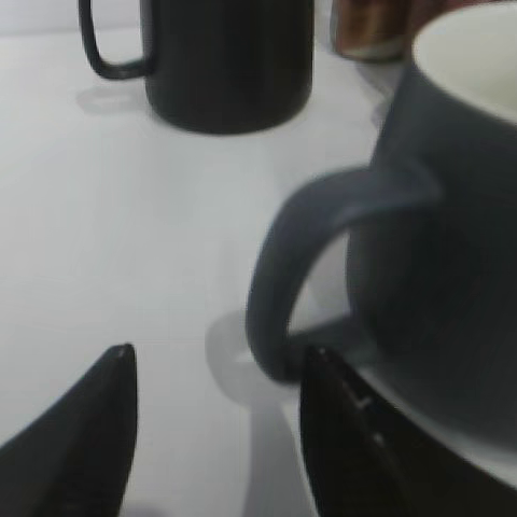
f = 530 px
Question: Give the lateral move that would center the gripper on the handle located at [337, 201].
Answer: Right by 0.023 meters

